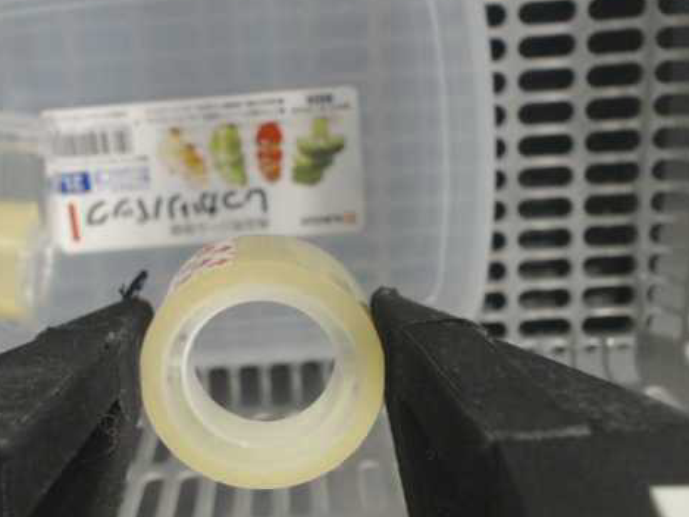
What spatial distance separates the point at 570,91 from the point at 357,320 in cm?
29.7

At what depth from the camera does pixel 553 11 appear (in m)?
0.412

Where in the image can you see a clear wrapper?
[0, 243]

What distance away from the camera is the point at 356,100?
34.0cm

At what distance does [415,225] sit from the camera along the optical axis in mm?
352

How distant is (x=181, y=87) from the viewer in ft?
1.100

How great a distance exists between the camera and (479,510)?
10.4 centimetres

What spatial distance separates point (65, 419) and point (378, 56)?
241 mm

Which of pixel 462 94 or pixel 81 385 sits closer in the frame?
pixel 81 385

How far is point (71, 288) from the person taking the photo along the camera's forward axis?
0.353m

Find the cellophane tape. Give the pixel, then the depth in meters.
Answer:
[263,373], 0.380 meters

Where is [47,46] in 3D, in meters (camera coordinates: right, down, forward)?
(-0.106, -0.076, 0.329)

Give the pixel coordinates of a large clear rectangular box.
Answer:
[196, 50]

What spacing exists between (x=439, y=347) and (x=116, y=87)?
240mm

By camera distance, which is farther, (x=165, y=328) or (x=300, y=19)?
(x=300, y=19)

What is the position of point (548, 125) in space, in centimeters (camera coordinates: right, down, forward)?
(9.0, -5.9, 42.3)

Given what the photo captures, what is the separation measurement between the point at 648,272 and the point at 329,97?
0.622 ft

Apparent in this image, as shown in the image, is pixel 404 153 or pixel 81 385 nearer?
pixel 81 385

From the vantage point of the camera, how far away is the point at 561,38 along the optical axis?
1.361ft

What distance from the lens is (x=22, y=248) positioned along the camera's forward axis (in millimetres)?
314
